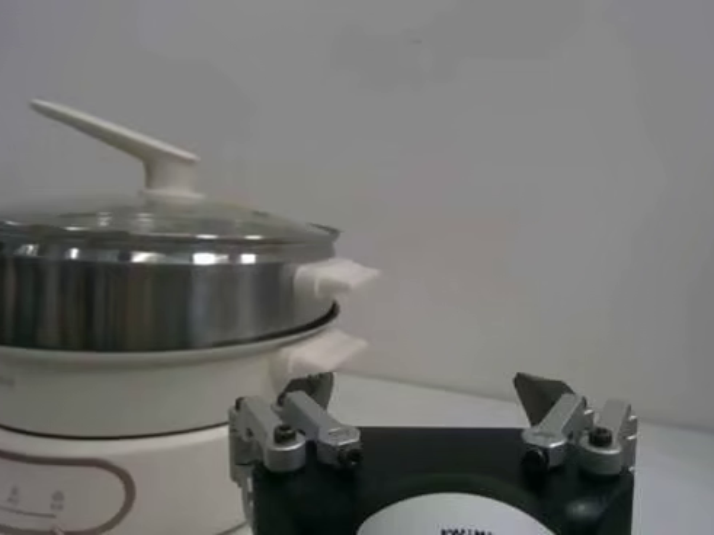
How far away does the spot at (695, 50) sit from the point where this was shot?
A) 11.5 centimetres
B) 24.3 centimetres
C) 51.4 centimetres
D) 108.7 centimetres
C

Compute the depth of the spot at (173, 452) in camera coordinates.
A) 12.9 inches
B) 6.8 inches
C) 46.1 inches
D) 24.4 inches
A

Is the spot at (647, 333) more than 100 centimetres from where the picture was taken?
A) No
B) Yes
A

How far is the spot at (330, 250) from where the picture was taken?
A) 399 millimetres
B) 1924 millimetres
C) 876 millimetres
A

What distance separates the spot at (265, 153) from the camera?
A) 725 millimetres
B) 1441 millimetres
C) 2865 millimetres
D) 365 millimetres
A

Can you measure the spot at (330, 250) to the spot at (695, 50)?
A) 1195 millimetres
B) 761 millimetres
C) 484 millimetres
C

